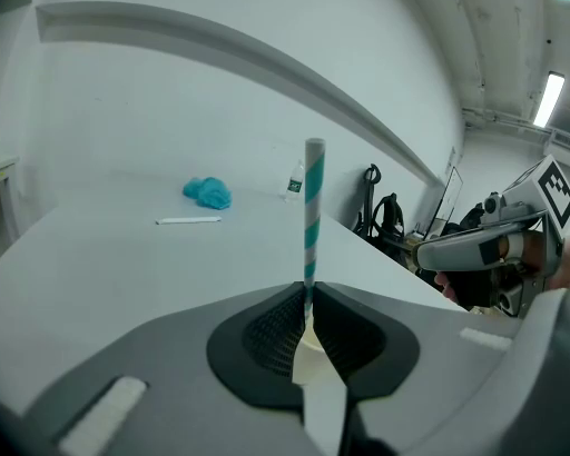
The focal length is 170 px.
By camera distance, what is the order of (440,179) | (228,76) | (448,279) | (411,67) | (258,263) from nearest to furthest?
(448,279), (258,263), (228,76), (411,67), (440,179)

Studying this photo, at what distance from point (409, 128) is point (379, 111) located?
55.3 cm

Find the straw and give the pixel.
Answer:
(313, 211)

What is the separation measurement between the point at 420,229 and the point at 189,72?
391.8cm

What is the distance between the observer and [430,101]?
1.157 meters

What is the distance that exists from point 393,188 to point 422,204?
1338 mm

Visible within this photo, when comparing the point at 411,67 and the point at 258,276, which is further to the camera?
the point at 411,67

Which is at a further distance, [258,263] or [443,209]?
[443,209]

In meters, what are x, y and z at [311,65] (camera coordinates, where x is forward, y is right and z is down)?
(0.633, 0.115, -0.851)

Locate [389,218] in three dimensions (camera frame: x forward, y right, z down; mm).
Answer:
(1190, 828, -60)

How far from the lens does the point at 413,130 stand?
1228mm

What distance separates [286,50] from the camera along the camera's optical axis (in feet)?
1.822

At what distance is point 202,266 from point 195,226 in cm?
15.2

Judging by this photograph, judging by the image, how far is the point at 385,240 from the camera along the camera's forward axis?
1106 millimetres

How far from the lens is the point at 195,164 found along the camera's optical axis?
0.778 meters

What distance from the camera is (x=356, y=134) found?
1.114m

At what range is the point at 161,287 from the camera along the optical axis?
23.7 cm

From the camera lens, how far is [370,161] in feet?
4.334
